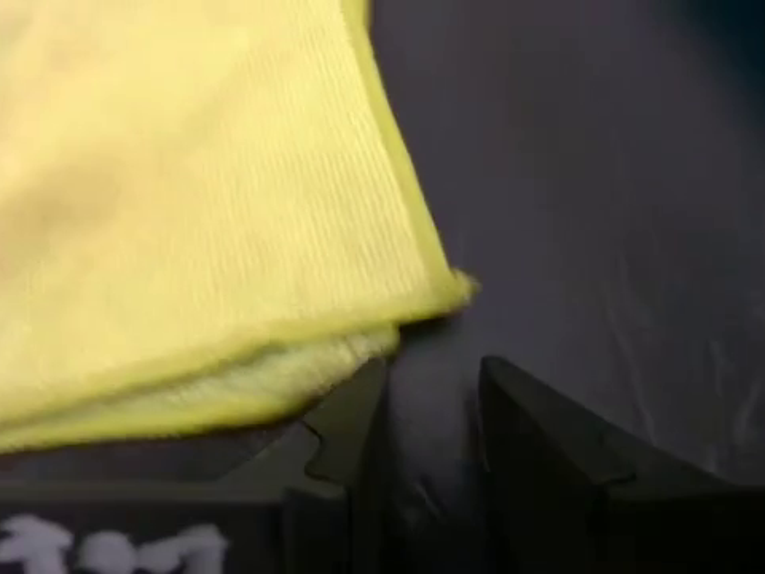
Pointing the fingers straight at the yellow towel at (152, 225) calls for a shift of 7.1 cm left and 2.4 cm up.
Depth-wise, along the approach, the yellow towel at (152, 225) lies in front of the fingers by 3.5 cm.
